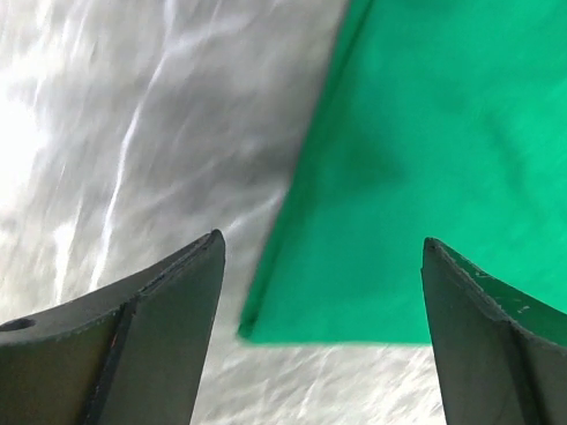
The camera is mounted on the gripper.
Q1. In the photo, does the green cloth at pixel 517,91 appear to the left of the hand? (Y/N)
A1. N

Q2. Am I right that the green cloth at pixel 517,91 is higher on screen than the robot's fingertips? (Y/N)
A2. Y.

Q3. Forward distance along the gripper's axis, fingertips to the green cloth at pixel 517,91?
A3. Close to 8.6 centimeters.

